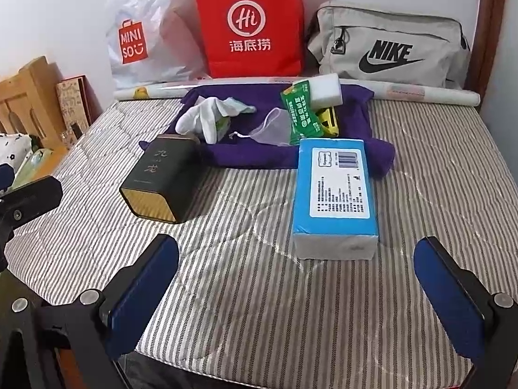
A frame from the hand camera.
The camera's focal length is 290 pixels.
Input: Edge to edge, how wide is the white sponge block at (326, 94) (inches)? Return JSON.
Output: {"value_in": 2.0}
Input: From this vantage point, how far off is the blue box at (333, 224) (inches)? Return JSON.
Output: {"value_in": 11.3}
Input: Guess how far the white sponge block at (326, 94) is from the lens. Give it in inches. Return JSON.
Output: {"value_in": 17.8}
Input: For a 1.7 inches opening, is the blue box at (333, 224) narrow enough? Return JSON.
Output: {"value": false}
